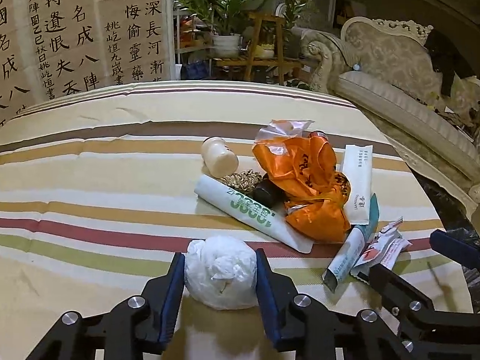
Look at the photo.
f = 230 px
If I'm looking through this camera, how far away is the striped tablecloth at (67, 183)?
Looks like 18.6 cm.
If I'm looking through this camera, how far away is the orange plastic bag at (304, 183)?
Looks like 14.7 cm.
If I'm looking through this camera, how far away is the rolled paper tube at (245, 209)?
Looks like 15.8 cm.
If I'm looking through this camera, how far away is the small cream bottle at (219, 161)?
Looks like 18.0 cm.
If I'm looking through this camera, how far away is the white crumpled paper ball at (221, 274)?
Looks like 10.5 cm.
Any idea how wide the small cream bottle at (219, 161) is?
I'd estimate 2.4 cm.
